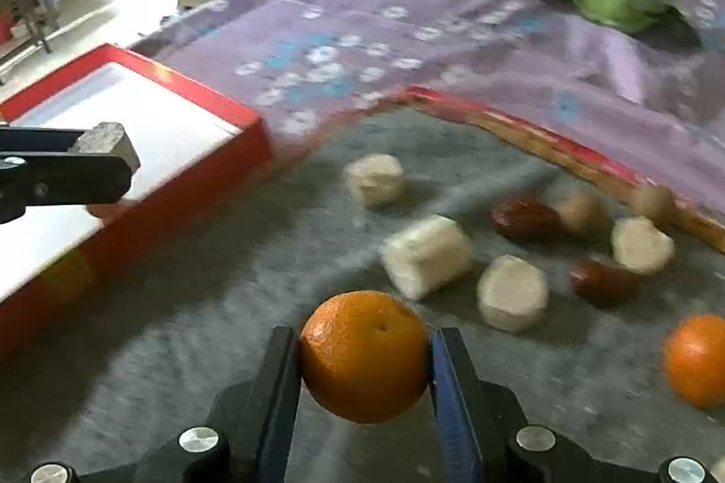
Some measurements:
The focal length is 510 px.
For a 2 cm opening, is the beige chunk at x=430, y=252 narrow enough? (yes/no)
No
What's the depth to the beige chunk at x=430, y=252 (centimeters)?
~19.8 cm
